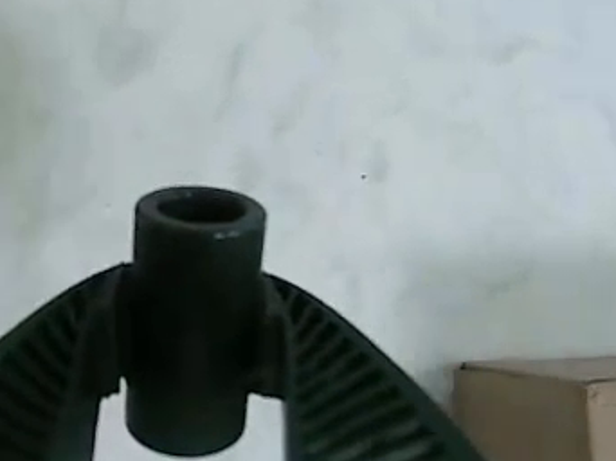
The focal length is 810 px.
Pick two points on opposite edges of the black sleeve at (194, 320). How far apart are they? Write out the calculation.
Real size: about 4.3 cm
Opposite edges: (194, 186), (194, 456)
Size in the image = 456 - 186 = 270 px
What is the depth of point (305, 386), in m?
0.102
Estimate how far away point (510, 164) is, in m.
0.231
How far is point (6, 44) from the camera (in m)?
0.203
